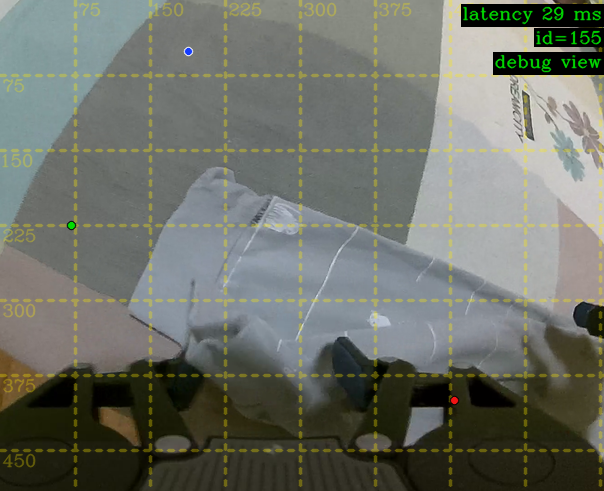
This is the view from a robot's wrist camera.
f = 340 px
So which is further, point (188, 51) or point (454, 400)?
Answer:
point (188, 51)
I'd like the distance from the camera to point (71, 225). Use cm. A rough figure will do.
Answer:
16
